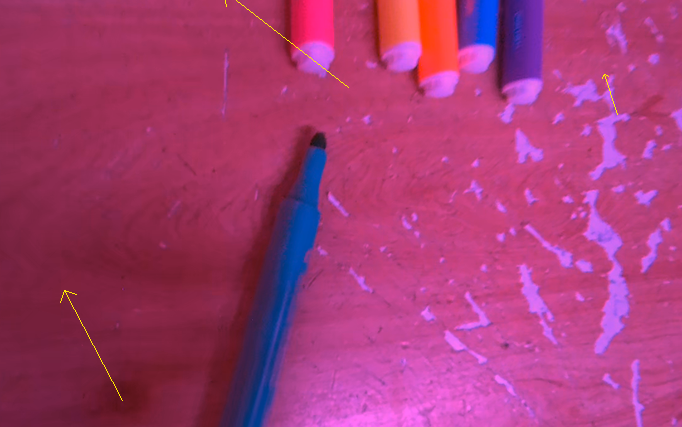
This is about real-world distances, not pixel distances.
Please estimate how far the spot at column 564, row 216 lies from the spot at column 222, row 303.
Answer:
154 mm
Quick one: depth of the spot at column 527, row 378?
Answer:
184 mm
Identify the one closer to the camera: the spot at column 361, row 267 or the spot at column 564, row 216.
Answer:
the spot at column 361, row 267
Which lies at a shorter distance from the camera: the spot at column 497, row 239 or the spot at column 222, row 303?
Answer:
the spot at column 222, row 303
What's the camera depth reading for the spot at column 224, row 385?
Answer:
145 mm
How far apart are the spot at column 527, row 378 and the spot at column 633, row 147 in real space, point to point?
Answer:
119 mm
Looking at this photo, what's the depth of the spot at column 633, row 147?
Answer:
212 mm
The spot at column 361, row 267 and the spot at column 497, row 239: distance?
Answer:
64 mm
